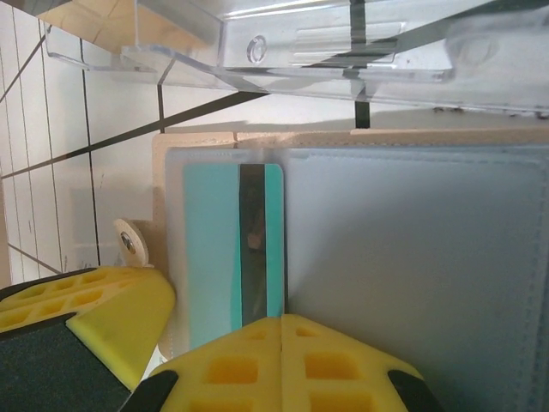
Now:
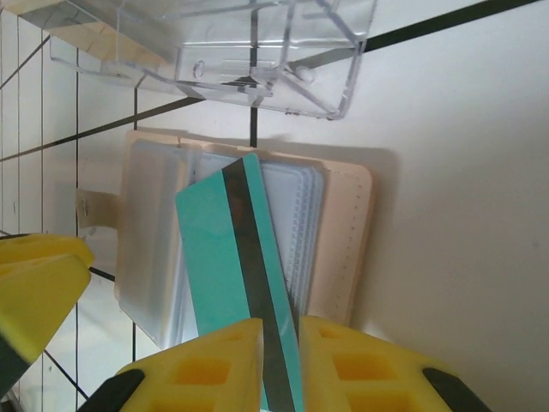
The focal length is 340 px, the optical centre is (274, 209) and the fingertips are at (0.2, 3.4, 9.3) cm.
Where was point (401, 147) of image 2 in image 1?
out of view
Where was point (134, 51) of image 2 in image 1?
[157, 30]
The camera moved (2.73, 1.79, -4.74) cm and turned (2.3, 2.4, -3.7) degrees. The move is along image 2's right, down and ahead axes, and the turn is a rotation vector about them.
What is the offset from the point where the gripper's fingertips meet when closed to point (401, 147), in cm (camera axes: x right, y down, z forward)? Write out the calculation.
In image 1: out of view, so can't triangulate
Depth ≈ 9.3 cm
Right of the camera = (x - centre x) · depth / focal length = (401 - 274) · 9.3 / 340 = 3.5 cm
Down from the camera = (y - centre y) · depth / focal length = (147 - 209) · 9.3 / 340 = -1.7 cm
From the fingertips = (right, down, depth) - fingertips = (3.5, -1.7, 9.3) - (0.2, 3.4, 9.3) = (3.3, -5.1, 0.0) cm
Between the fingers? no
